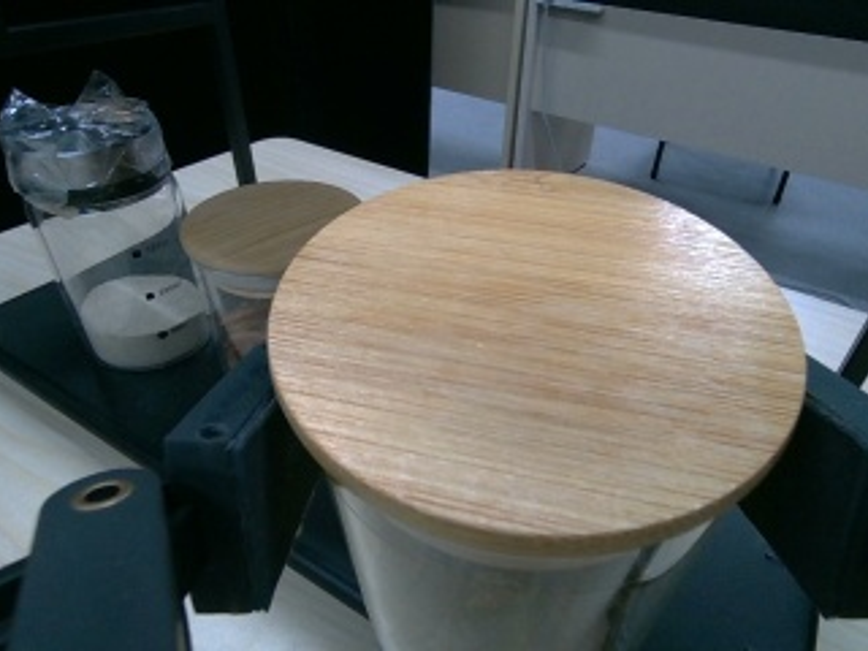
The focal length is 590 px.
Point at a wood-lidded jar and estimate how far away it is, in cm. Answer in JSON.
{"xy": [538, 394], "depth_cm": 5.8}
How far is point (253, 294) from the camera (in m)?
0.20
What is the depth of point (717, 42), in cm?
132.6
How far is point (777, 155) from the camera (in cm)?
138.0
